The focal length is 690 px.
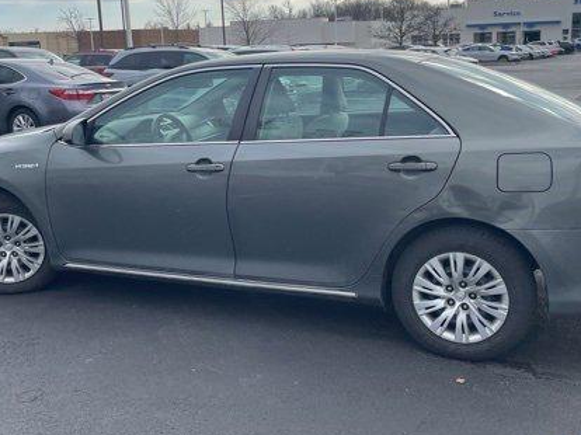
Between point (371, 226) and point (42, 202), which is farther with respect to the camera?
point (42, 202)

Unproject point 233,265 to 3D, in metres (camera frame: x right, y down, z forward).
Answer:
(-0.34, 0.29, 4.19)

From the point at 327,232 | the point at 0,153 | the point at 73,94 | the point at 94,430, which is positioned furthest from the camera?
the point at 73,94

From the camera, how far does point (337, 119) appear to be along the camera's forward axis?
13.0ft

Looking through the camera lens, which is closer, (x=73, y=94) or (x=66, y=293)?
(x=66, y=293)

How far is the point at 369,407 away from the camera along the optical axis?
11.1 feet

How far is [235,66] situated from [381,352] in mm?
1912

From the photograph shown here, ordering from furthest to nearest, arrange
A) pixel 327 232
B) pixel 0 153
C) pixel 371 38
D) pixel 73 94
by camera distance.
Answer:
pixel 371 38 > pixel 73 94 > pixel 0 153 > pixel 327 232

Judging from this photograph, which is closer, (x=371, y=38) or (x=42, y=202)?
(x=42, y=202)

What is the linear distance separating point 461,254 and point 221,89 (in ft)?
5.73

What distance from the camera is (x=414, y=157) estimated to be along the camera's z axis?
12.0 ft

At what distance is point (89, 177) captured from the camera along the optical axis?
4417 millimetres

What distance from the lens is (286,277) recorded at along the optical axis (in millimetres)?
4073

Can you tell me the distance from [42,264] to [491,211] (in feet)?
9.93

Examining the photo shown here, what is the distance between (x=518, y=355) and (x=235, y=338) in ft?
5.30

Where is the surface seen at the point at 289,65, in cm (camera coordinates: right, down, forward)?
(0, -91, 410)

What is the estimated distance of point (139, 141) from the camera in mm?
4386

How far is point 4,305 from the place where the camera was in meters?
4.74

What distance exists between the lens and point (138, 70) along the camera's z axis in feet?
48.7

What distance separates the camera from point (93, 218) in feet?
14.7

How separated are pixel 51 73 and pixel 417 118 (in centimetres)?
913

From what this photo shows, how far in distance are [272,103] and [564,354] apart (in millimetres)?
2175

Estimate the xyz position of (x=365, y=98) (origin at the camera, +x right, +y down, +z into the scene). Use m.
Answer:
(0.42, -0.67, 3.88)
